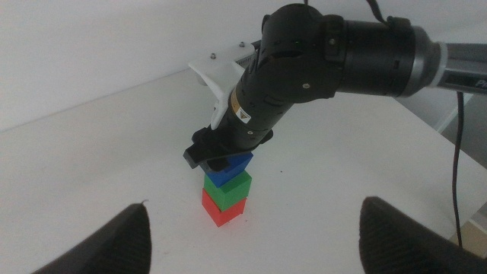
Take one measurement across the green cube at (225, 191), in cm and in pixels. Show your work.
True size ≈ 6.2 cm
Edges: (207, 193), (249, 189)
Size in the image = √((249 - 207)² + (193 - 189)²) = 42 px
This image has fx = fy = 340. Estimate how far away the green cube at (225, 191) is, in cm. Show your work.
Distance from the camera = focal length × true size / size in the image = 340 × 6.2 / 42 = 50.2 cm
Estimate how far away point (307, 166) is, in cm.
64.6
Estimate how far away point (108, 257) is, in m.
0.087
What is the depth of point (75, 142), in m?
0.632
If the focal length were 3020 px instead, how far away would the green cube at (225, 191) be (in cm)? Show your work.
Distance from the camera = focal length × true size / size in the image = 3020 × 6.2 / 42 = 445.8 cm
